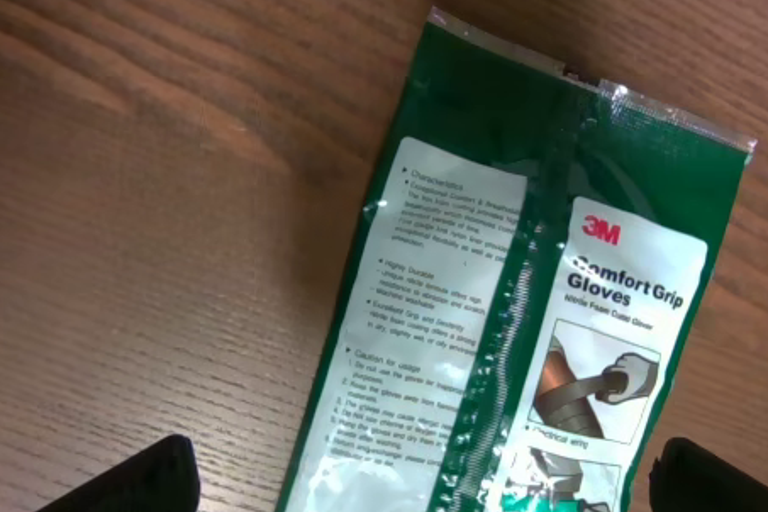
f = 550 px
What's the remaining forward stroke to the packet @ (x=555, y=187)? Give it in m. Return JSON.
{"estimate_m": 0.131}
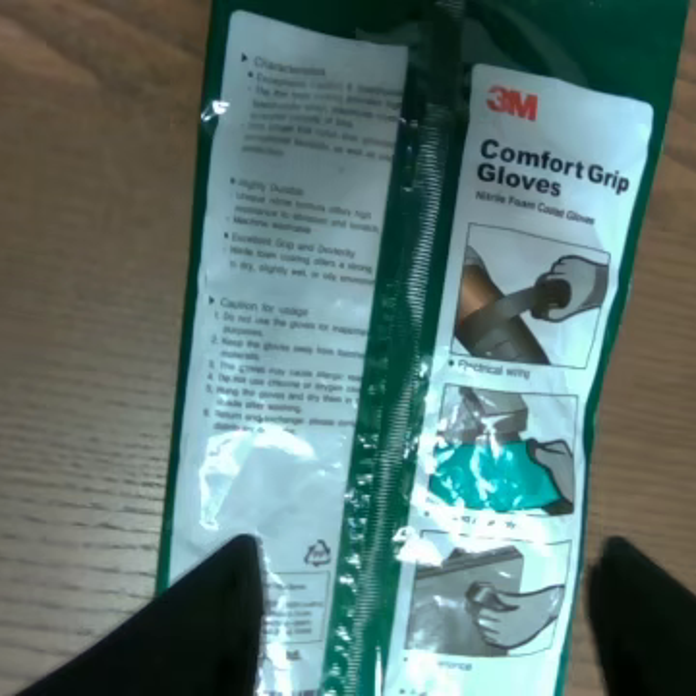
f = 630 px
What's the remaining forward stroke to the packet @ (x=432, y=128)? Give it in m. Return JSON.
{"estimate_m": 0.120}
